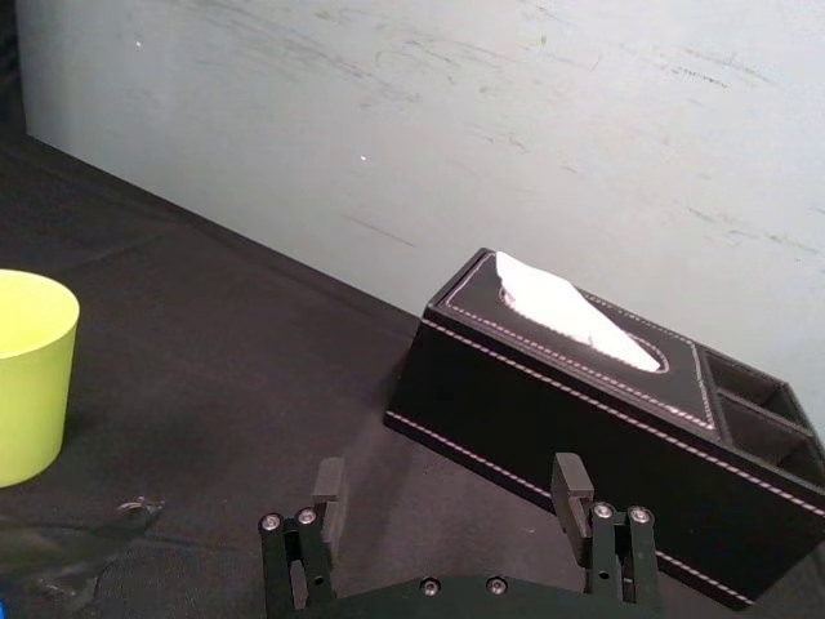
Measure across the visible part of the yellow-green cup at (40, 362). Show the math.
True size ≈ 9.2 cm
Edges: (40, 275), (40, 472)
Size in pixels = 472 − 275 = 197 px
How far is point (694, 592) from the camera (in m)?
0.295
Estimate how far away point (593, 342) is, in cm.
30.9
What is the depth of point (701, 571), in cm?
28.9
